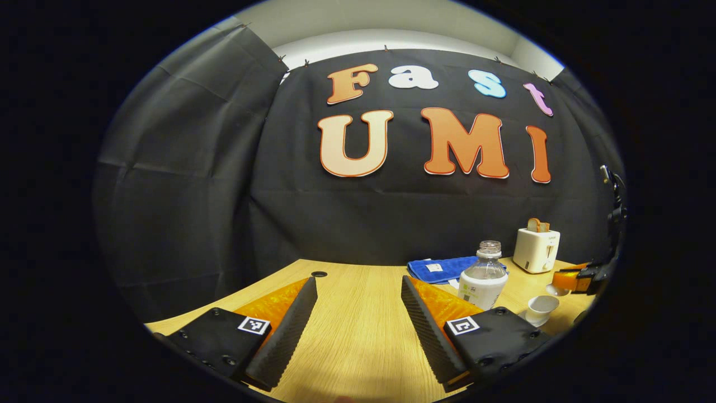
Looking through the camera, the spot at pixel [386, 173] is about 69 cm away.
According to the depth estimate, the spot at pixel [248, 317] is 6 cm from the camera.
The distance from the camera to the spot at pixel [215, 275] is 50 cm.
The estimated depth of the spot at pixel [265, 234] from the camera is 80 cm.
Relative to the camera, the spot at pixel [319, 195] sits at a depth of 75 cm.
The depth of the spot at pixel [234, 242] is 64 cm.
